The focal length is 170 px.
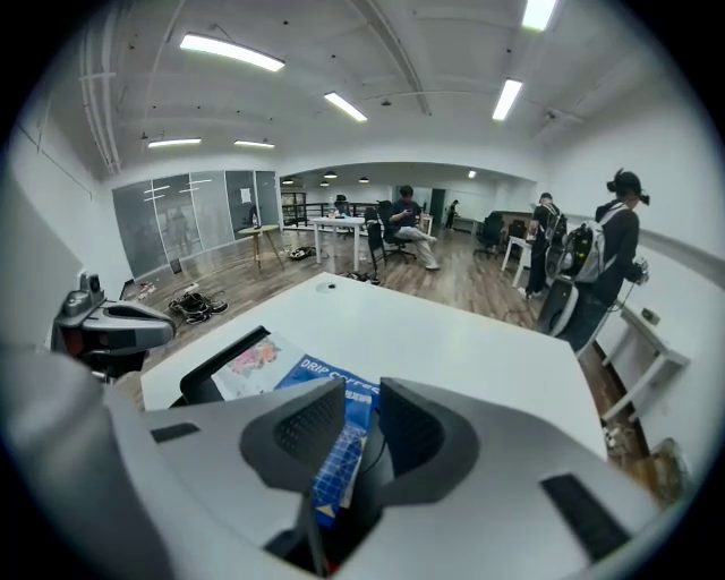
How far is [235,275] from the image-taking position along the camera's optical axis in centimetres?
238.4

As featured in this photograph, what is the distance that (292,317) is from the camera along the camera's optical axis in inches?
15.03

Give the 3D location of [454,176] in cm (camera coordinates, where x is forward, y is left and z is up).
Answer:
(367.8, -238.4, 310.8)

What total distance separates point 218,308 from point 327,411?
7.226 ft

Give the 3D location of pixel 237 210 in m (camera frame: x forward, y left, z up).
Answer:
(4.107, 3.780, 2.498)

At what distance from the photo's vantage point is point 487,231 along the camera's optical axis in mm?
3606

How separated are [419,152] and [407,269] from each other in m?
2.982

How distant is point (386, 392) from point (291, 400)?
0.055m

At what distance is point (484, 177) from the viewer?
3.399 m

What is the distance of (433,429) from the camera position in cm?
5.8

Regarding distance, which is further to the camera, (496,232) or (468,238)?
(468,238)

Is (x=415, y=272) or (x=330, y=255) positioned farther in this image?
(x=330, y=255)

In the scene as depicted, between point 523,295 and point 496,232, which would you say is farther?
point 496,232

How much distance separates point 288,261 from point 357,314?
2.929m

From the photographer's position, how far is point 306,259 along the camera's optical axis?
2973 millimetres

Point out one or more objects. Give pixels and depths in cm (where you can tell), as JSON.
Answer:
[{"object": "seated person", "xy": [407, 225], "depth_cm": 261.4}, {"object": "backpack", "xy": [600, 262]}]

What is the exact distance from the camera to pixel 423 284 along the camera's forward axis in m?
2.250

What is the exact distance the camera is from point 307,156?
13.231 feet
